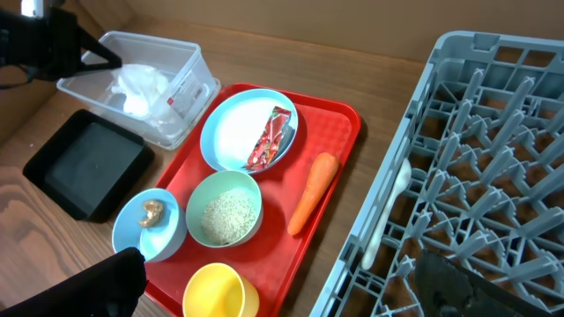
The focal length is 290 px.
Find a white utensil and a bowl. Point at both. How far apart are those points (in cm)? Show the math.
White utensil: pixel (404, 174), depth ≈ 37.3 cm
Bowl: pixel (224, 180), depth ≈ 45.3 cm
Difference in the image plane ≈ 25.1 cm
Depth difference = 45.3 − 37.3 = 8.0 cm
Total distance = √(difference in the image plane² + depth difference²) = √(25.1² + 8.0²) = 26.3 cm
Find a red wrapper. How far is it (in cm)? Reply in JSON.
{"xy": [265, 150], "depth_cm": 47.7}
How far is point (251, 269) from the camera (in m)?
0.404
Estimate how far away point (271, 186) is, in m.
0.462
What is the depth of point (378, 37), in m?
0.511
